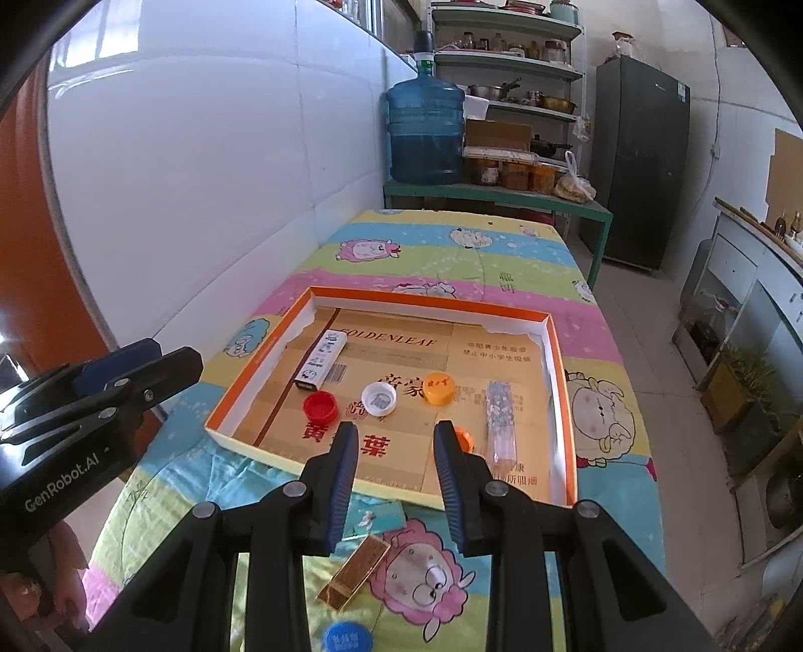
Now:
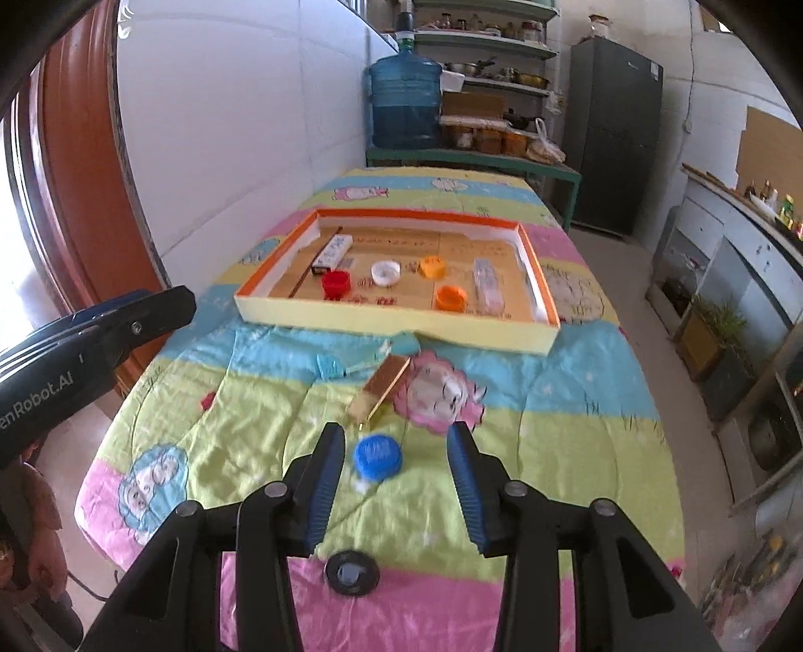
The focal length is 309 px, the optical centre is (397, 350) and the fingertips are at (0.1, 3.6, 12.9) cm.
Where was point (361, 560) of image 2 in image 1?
out of view
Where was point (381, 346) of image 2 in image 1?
[361, 520]
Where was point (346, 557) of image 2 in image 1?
out of view
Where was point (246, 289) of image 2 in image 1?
[217, 417]
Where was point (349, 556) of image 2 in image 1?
out of view
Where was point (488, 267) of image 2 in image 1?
[504, 395]
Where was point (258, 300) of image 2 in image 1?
[226, 438]
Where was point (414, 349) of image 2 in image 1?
[399, 525]
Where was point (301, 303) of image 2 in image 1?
[272, 455]
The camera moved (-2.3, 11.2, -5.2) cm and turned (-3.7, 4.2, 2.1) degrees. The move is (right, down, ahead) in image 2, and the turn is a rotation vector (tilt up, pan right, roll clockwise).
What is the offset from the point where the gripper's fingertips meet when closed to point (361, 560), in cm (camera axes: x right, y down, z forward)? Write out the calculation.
In image 1: out of view, so can't triangulate
Depth by eye ~ 13.8 cm
Right of the camera ~ -2.0 cm
Down from the camera ~ 11.4 cm
From the fingertips = (right, down, depth) - fingertips = (-2.0, 11.4, 13.8) - (0.1, 3.6, 12.9) = (-2.1, 7.8, 0.9) cm
Between the fingers? no
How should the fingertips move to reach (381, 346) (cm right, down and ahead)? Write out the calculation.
In image 1: (361, 520)
Lens distortion: too large to triangulate
Depth by eye ~ 25.1 cm
Right of the camera = (x - centre x) * depth / focal length = (381 - 397) * 25.1 / 309 = -1.3 cm
Down from the camera = (y - centre y) * depth / focal length = (346 - 350) * 25.1 / 309 = -0.3 cm
From the fingertips = (right, down, depth) - fingertips = (-1.3, -0.3, 25.1) - (0.1, 3.6, 12.9) = (-1.4, -3.9, 12.2) cm
Between the fingers? no
